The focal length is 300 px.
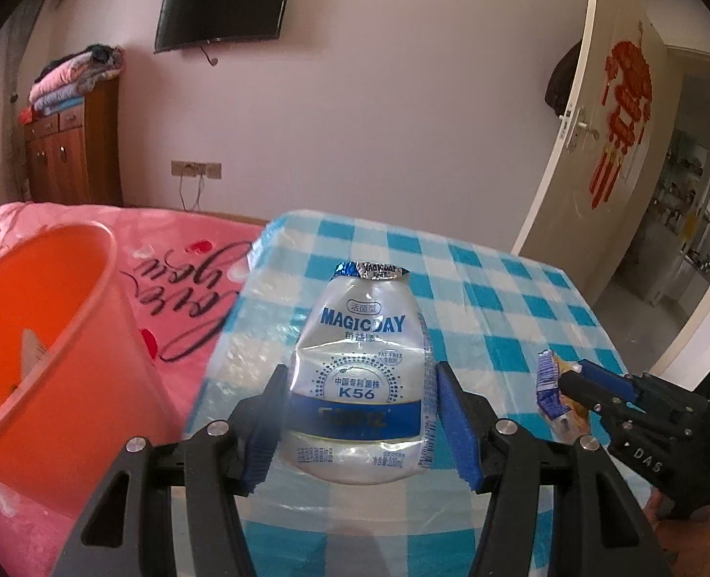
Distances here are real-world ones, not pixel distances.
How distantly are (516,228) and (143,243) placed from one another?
66.57 inches

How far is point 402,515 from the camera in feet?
0.56

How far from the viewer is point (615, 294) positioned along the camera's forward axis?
1.99 m

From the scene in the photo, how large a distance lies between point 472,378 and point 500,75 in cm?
142.8

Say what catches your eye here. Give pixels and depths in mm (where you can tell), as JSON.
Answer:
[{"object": "pink bed cover", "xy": [182, 264], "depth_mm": 502}, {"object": "wooden cabinet", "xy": [70, 152]}, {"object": "desk", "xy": [503, 293], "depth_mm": 426}, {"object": "television", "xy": [220, 15]}, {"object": "door", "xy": [605, 122]}, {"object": "orange bucket", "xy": [76, 327]}]

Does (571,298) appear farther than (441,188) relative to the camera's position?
No

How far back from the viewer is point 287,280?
354mm

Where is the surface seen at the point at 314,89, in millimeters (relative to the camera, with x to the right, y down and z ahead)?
(-192, -926, 1154)

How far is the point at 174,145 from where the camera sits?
51.79 inches

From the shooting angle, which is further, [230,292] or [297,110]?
[297,110]

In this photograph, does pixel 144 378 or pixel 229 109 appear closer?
pixel 144 378

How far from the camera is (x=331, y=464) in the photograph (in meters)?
0.09

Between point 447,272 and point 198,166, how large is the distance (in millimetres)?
1544

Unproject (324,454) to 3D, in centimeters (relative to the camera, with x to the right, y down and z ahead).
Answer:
(-1.0, 5.5, 8.8)

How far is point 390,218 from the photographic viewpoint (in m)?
1.53

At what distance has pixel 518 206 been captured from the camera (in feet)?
4.61

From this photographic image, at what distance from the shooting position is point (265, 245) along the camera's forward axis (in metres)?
0.41

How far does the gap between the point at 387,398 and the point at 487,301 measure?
1.167 ft
